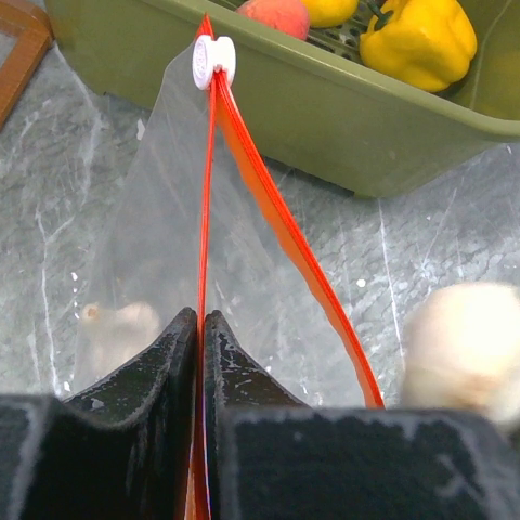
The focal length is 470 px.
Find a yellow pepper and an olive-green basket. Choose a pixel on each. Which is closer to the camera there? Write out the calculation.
Yellow pepper: pixel (417, 46), depth ≈ 37.4 cm
Olive-green basket: pixel (350, 125), depth ≈ 30.0 cm
Depths: 30.0 < 37.4
Closer: olive-green basket
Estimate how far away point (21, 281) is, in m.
0.354
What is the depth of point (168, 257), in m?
0.386
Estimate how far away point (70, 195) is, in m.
0.377
